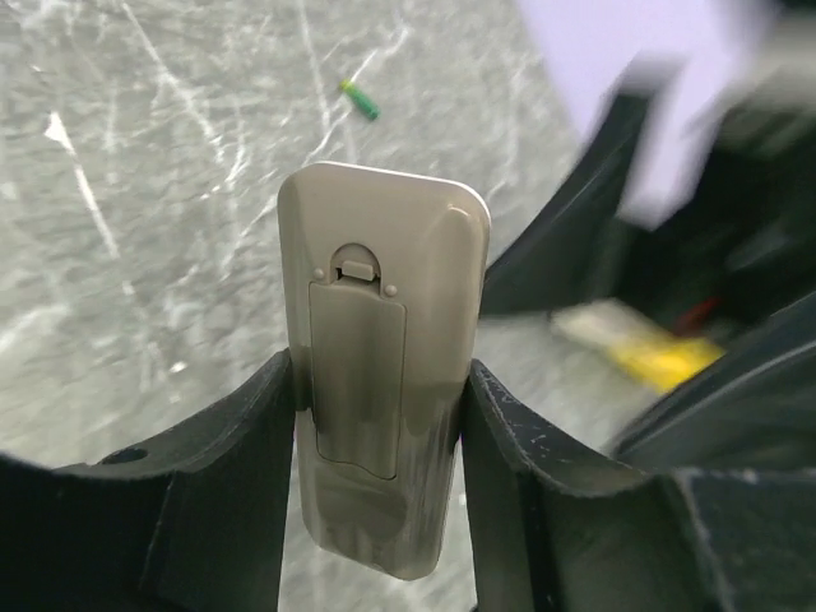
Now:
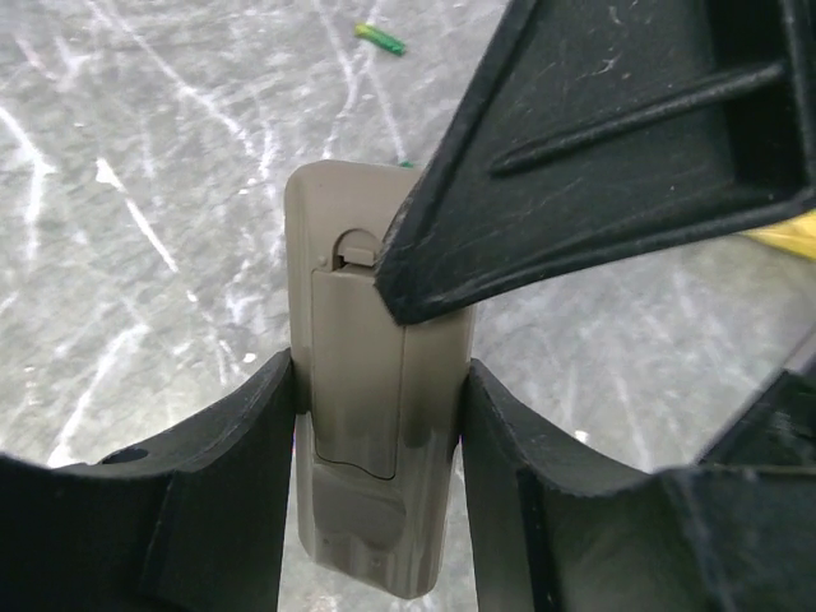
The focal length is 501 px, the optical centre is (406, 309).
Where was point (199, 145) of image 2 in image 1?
[169, 137]
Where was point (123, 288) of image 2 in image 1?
[49, 260]
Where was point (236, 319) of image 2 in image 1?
[172, 323]
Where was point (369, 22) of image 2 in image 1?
[353, 80]
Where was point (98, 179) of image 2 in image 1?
[48, 134]
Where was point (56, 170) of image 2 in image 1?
[0, 108]
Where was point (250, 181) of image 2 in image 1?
[215, 189]
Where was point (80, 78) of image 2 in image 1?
[52, 22]
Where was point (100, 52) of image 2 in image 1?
[81, 5]
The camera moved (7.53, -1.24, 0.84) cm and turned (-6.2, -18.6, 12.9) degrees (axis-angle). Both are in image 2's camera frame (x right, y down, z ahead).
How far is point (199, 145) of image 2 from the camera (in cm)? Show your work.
In image 1: (169, 137)
Lens distortion: small
Without the rotation = (169, 137) rotated by (6.2, 18.6, -12.9) degrees = (306, 132)
Disparity in x = 306 - 199 = 107 px
Pixels from centre = 306 - 406 = -100 px
Depth = (focal length × move right - pixels from centre × move ahead) / disparity = (501 × 7.53 - (-100) × 0.84) / 107 = (3772.53 - (-84)) / 107 = 3856.53 / 107 = 36.0 cm
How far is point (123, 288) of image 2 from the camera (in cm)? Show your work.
In image 1: (49, 260)
Lens distortion: small
Without the rotation = (49, 260) rotated by (6.2, 18.6, -12.9) degrees = (244, 269)
Disparity in x = 244 - 123 = 121 px
Pixels from centre = 244 - 406 = -162 px
Depth = (focal length × move right - pixels from centre × move ahead) / disparity = (501 × 7.53 - (-162) × 0.84) / 121 = (3772.53 - (-136.08)) / 121 = 3908.61 / 121 = 32.3 cm
